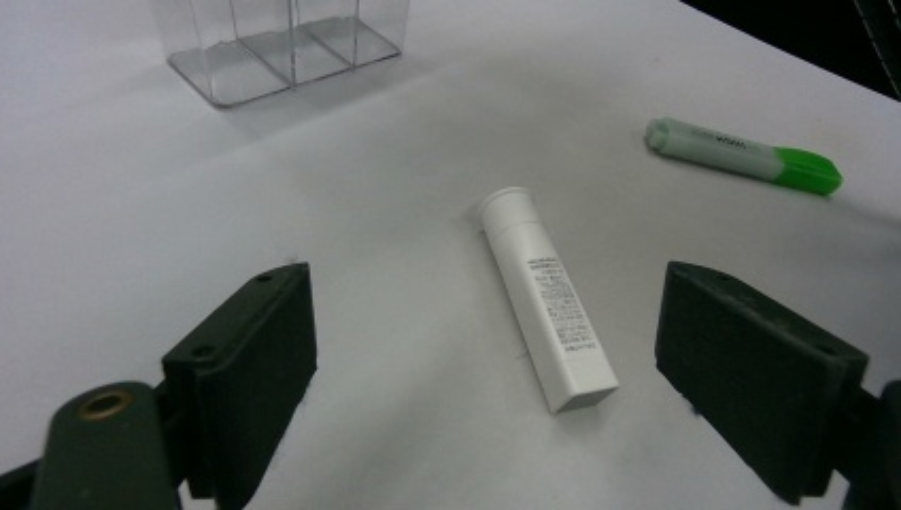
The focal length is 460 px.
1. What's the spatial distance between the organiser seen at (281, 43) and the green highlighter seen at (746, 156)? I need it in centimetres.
27.1 cm
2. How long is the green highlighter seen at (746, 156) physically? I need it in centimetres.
12.4 cm
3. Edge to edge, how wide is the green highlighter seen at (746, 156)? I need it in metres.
0.022 m
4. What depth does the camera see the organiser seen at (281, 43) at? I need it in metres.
0.229 m
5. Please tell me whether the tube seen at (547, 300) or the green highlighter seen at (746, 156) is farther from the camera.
the green highlighter
